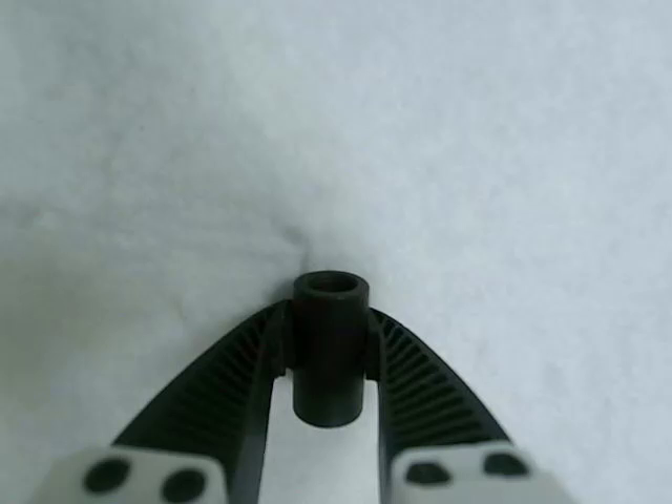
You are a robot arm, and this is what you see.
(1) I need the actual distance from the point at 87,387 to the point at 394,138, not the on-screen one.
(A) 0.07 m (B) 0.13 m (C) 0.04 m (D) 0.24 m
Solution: (B) 0.13 m
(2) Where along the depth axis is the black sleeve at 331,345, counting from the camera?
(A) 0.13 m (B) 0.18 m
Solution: (A) 0.13 m
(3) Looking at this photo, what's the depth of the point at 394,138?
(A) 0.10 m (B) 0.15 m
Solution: (B) 0.15 m
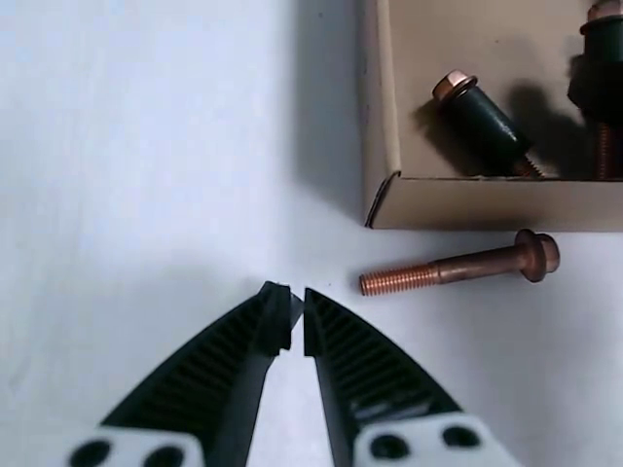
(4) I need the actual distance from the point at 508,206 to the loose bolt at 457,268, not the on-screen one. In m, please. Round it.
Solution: 0.03 m
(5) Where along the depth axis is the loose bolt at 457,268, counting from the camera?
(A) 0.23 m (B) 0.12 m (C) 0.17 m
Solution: (C) 0.17 m
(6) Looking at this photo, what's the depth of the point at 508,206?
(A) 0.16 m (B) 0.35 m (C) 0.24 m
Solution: (A) 0.16 m
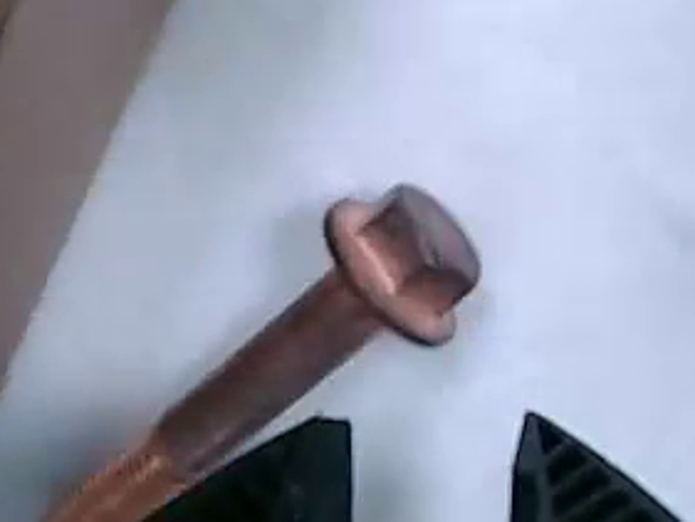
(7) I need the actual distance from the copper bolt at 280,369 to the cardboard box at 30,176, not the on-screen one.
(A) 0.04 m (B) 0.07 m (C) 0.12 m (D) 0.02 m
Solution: (A) 0.04 m
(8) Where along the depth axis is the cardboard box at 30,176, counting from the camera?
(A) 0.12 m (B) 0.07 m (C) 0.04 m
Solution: (A) 0.12 m
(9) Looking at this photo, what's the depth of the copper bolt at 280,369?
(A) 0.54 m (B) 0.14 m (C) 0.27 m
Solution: (B) 0.14 m
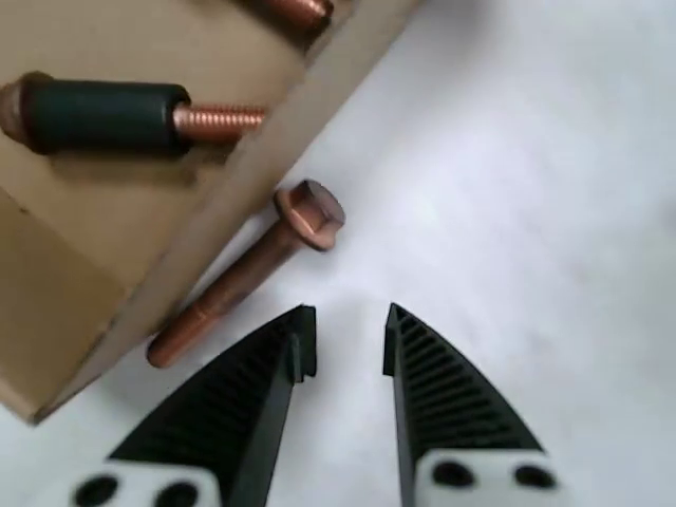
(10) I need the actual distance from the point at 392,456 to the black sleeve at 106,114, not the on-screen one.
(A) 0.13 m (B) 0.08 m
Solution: (A) 0.13 m
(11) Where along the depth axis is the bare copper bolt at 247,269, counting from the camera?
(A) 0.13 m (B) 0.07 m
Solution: (A) 0.13 m
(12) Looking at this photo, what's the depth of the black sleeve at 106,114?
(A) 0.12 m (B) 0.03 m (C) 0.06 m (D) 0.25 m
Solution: (A) 0.12 m
